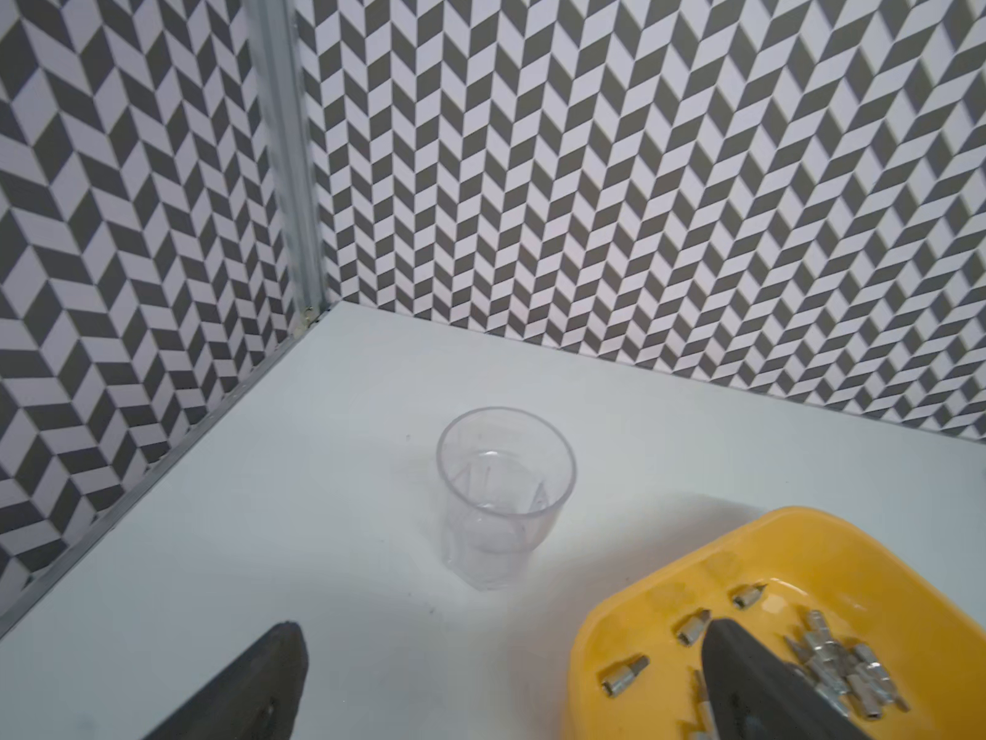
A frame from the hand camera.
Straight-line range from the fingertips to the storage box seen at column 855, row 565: 316 mm.
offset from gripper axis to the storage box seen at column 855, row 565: Right by 255 mm, down by 134 mm.
